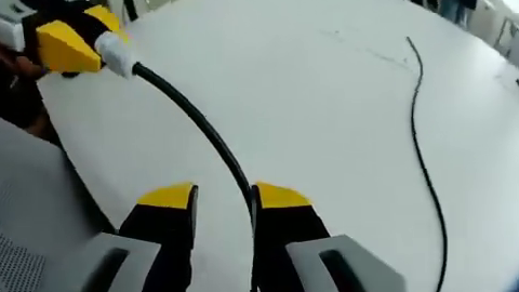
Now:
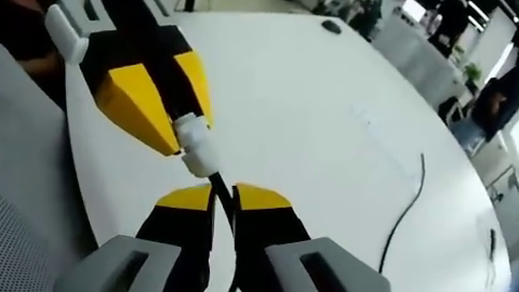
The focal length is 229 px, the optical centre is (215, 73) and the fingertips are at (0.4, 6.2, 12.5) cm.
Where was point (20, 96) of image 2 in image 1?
[16, 146]
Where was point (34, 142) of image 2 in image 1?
[42, 179]
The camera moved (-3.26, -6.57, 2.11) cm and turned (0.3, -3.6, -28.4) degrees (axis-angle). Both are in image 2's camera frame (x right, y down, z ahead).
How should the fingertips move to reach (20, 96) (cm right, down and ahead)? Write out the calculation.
Match in image 1: (16, 146)
Lens distortion: too large to triangulate
Estimated depth: about 21.1 cm
Right of the camera: about -24.8 cm
Down from the camera: about 3.0 cm
Offset = (right, down, depth) - fingertips = (-24.8, 3.0, 21.1) - (0.4, 6.2, 12.5) = (-25.2, -3.2, 8.6) cm
Between the fingers? no
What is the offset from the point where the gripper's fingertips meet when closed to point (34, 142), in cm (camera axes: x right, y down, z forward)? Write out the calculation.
Match in image 1: (42, 179)
Lens distortion: too large to triangulate
Estimated depth: about 21.5 cm
Right of the camera: about -23.2 cm
Down from the camera: about 8.8 cm
Offset = (right, down, depth) - fingertips = (-23.2, 8.8, 21.5) - (0.4, 6.2, 12.5) = (-23.6, 2.6, 9.0) cm
Between the fingers? no
